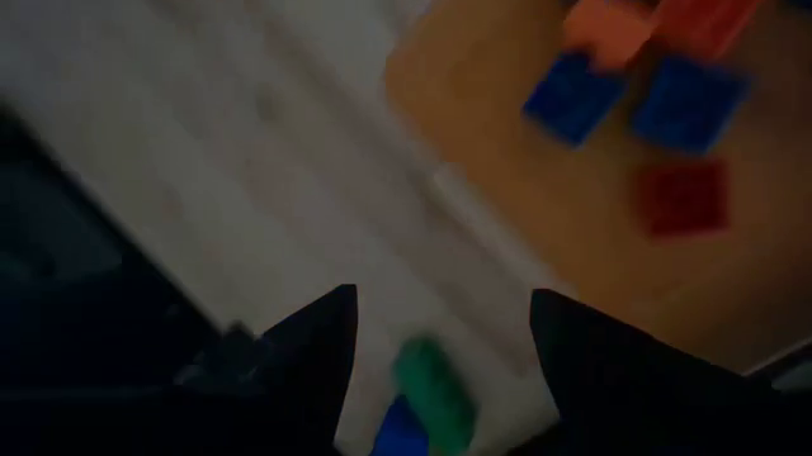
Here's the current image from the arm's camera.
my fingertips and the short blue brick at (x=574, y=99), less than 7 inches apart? Yes.
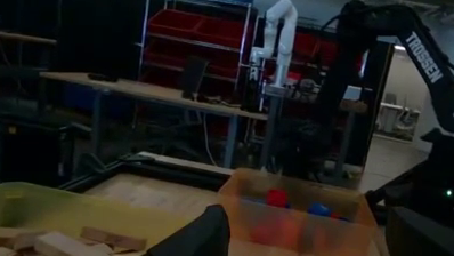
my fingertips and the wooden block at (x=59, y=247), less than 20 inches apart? Yes.
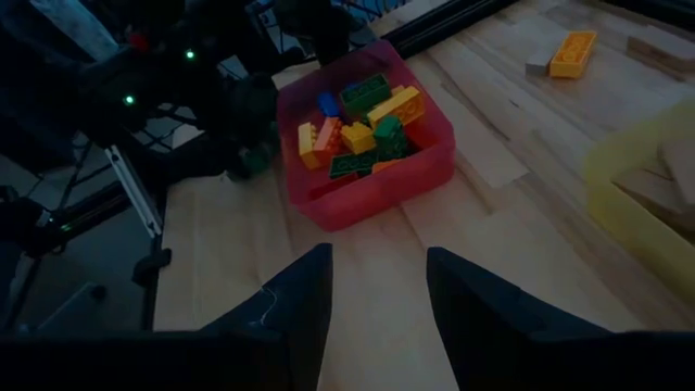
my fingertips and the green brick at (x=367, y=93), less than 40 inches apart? Yes.
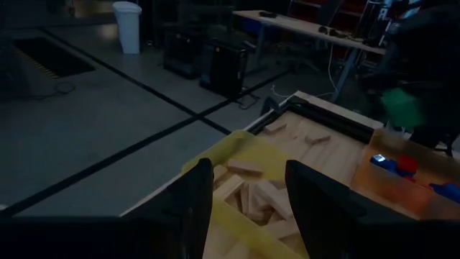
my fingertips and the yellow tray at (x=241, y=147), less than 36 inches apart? Yes.
